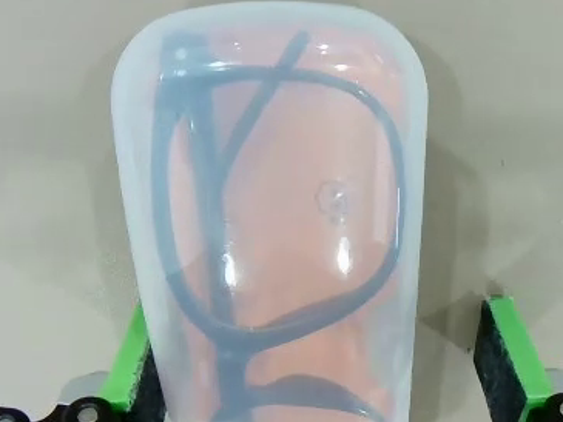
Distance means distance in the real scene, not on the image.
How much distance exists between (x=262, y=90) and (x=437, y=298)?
3.00 inches

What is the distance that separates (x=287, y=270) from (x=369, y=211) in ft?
0.067

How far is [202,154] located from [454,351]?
9.3cm

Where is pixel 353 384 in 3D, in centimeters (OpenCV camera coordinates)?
(1.6, 4.0, 12.2)

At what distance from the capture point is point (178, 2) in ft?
0.396

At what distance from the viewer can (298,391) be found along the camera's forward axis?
4.83 inches

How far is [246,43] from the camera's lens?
104mm

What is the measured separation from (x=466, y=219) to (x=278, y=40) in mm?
67

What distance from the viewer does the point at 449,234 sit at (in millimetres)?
137

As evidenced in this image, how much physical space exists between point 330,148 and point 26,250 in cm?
9.8

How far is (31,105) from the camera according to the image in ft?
0.440

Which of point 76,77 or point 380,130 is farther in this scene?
point 76,77

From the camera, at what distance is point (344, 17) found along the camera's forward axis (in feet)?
0.337

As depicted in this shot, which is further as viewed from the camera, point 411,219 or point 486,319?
point 486,319

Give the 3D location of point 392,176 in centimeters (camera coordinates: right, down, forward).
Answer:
(2.2, -0.7, 11.0)

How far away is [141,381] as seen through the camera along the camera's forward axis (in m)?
0.111

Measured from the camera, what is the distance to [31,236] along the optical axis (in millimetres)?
149

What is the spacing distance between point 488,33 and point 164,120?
75 mm

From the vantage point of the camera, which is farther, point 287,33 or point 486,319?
point 486,319

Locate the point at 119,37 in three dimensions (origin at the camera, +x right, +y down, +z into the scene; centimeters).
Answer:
(-4.0, -4.0, 12.5)

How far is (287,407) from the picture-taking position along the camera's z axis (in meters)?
0.124
